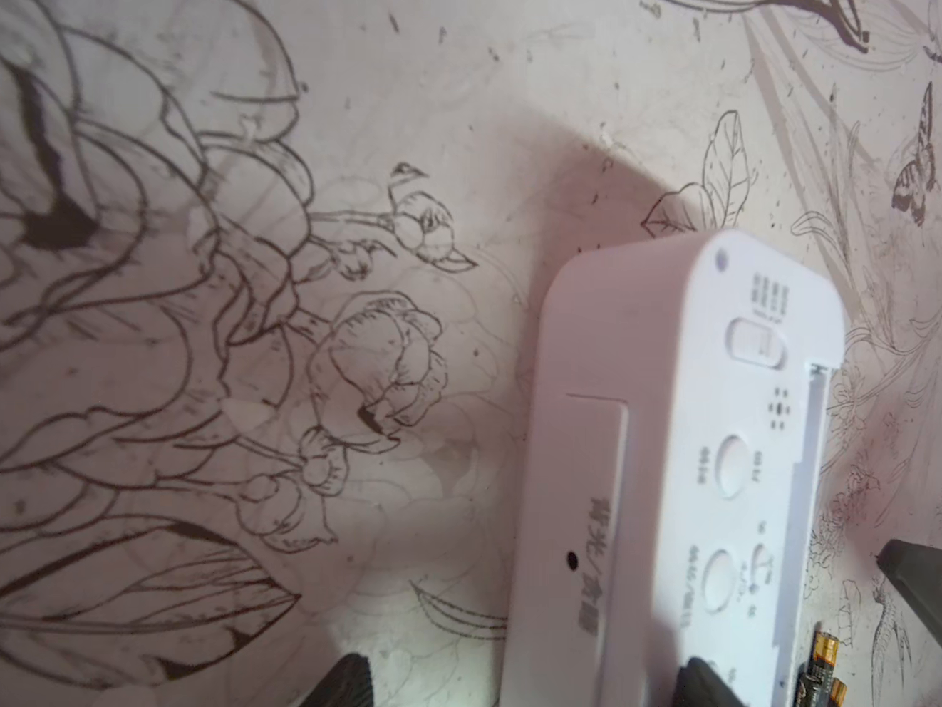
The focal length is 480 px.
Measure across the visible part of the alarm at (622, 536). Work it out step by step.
True span ~ 7.7 cm
Edge pixels: (518, 525), (805, 556)
Span in the image = sqrt((805 - 518)**2 + (556 - 525)**2) = 289 px
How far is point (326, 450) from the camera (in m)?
0.097
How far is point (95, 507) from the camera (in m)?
0.076
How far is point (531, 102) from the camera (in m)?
0.119
